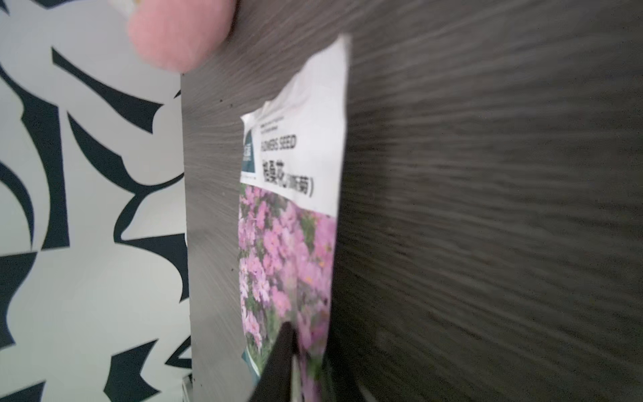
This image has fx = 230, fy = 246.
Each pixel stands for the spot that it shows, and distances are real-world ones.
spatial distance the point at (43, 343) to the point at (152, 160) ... 26.4 cm
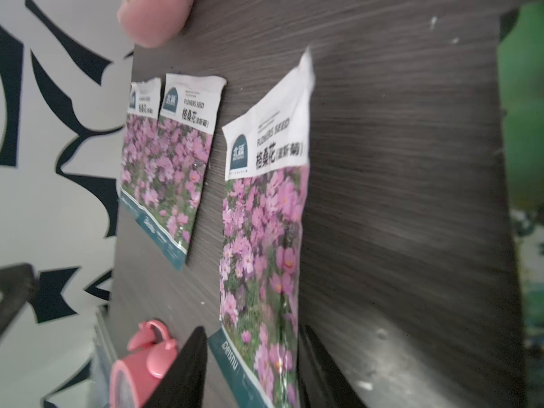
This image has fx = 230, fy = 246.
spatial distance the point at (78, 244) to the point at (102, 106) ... 23.3 cm
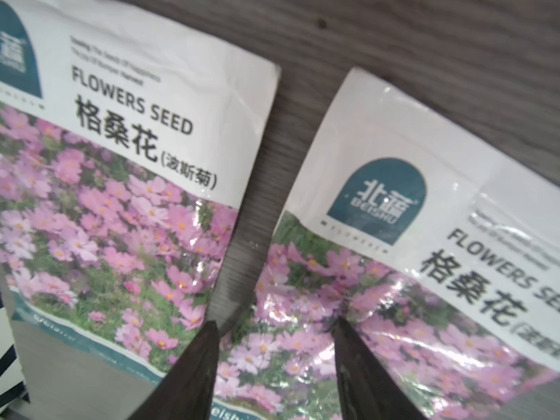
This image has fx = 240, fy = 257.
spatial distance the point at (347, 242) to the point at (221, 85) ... 5.5 cm
